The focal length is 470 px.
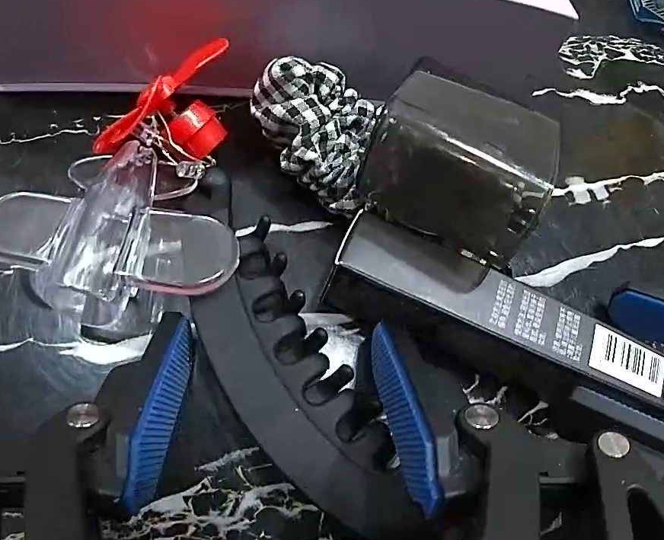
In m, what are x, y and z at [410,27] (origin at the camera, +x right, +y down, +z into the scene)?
(0.027, -0.076, 0.134)

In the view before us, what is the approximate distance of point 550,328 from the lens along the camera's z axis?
11.6cm

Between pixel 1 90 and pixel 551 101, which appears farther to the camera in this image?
pixel 551 101

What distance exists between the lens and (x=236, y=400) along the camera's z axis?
0.354ft

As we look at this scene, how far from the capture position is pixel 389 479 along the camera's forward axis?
0.379 ft

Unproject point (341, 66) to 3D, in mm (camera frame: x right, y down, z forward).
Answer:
(4, -69, 149)

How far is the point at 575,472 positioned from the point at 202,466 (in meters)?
0.090

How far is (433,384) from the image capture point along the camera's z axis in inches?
3.76

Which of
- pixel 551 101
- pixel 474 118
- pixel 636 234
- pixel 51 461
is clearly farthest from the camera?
pixel 551 101

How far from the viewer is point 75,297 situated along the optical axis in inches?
4.27

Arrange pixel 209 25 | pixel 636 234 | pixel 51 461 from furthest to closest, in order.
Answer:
pixel 636 234
pixel 209 25
pixel 51 461

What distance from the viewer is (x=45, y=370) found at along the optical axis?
0.115 metres

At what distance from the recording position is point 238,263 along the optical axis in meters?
0.127

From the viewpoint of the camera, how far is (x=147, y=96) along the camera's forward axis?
123mm

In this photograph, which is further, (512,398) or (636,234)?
(636,234)

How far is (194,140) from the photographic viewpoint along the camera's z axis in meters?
0.129

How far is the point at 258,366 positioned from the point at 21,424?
7.3cm

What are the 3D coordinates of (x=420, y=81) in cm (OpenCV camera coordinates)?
(2.3, -4.6, 10.8)

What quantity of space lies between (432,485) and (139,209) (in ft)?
0.338

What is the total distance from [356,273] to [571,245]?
0.314ft

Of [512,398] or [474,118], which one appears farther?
[512,398]

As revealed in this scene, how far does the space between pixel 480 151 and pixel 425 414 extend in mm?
58

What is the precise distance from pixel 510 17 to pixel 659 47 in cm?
21.5
